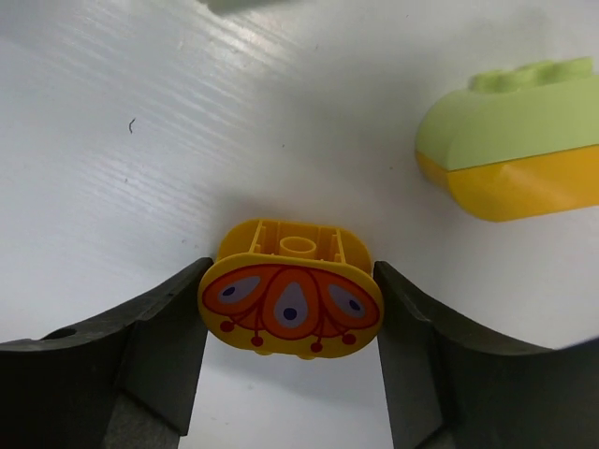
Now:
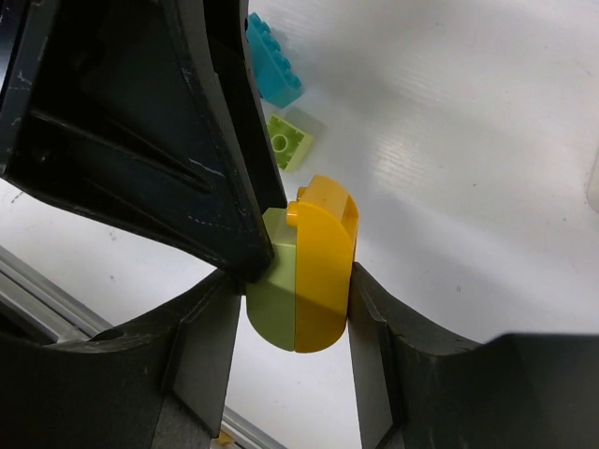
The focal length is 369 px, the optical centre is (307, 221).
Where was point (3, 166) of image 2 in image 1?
moved
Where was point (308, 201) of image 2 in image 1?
moved
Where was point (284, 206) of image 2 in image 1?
moved
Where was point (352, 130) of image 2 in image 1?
out of view
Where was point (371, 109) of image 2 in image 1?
out of view
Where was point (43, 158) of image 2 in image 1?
out of view
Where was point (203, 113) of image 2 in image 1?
moved
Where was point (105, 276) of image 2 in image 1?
out of view
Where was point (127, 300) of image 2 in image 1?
out of view
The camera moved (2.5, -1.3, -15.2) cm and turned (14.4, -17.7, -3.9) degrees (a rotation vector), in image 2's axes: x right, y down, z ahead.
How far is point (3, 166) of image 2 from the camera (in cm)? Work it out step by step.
Same point in image 1: it moved, so can't triangulate
Depth by eye: about 9.3 cm
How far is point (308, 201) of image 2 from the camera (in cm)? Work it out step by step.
Same point in image 1: it moved, so can't triangulate
Depth by eye: about 12.1 cm
